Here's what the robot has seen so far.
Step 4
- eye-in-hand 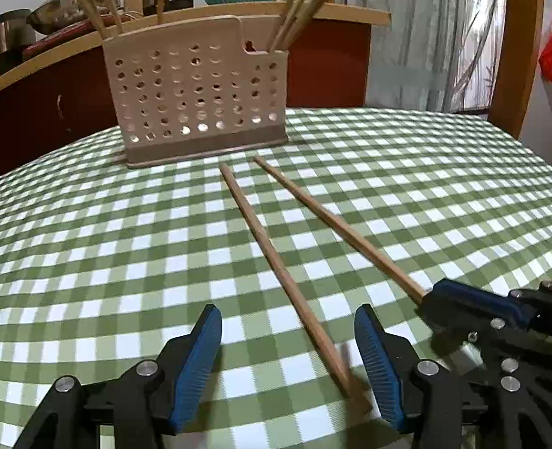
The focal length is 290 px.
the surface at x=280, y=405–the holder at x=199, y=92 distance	26.7 cm.
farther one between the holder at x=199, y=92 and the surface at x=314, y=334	The holder at x=199, y=92.
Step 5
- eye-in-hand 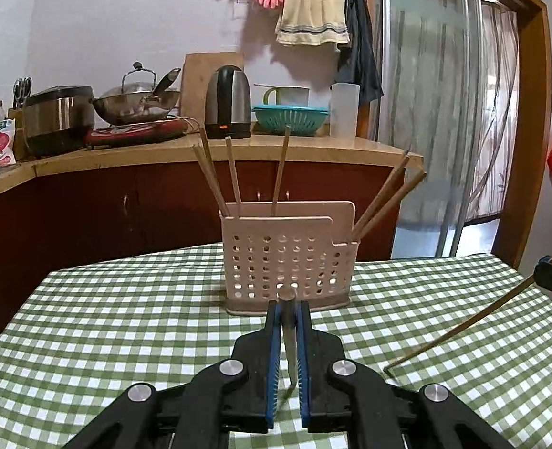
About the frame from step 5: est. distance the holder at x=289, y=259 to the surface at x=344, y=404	31.0 cm.
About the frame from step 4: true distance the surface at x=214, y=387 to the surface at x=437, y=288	12.5 cm.
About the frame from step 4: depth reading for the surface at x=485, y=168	29.2 cm.
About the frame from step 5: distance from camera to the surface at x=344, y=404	6.5 cm.
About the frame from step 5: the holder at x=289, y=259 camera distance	37.5 cm.
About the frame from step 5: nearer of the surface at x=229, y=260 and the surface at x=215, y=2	The surface at x=229, y=260.
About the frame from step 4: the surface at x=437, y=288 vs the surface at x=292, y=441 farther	The surface at x=437, y=288.
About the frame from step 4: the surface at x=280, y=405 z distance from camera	11.4 cm.
